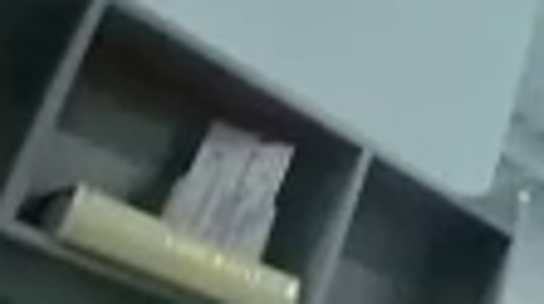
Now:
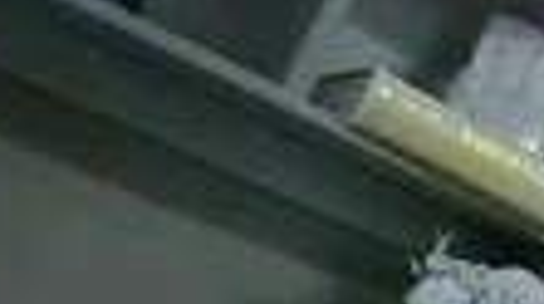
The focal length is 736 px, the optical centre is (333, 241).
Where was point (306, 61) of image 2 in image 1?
[16, 183]
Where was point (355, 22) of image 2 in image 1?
[76, 138]
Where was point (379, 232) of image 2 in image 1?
out of view
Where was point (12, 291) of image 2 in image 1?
out of view
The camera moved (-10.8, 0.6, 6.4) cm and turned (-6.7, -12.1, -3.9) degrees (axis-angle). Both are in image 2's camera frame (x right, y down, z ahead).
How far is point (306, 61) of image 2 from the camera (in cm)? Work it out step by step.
Match in image 1: (16, 183)
Lens distortion: too large to triangulate
Estimated depth: about 53.7 cm
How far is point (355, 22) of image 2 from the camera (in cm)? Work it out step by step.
Match in image 1: (76, 138)
Lens distortion: too large to triangulate
Estimated depth: about 67.6 cm
